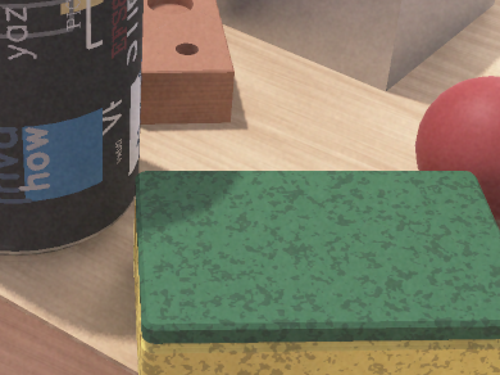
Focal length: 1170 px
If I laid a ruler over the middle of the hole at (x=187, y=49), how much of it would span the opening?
~7 mm.
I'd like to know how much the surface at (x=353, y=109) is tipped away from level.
~0°.
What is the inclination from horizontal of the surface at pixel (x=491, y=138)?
~50°.
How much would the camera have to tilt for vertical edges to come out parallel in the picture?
~37°.
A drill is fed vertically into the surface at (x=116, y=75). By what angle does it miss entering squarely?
~90°.
